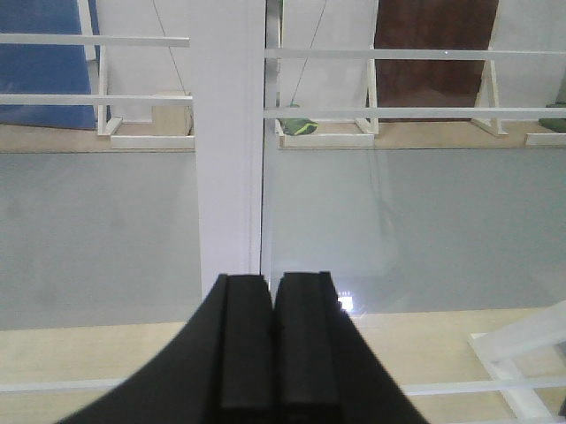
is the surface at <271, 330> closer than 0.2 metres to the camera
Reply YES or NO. YES
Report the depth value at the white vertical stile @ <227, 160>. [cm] Around 51.3 centimetres
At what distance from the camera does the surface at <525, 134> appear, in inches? Around 21.4 inches
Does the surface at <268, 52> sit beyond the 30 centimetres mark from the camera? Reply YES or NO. YES
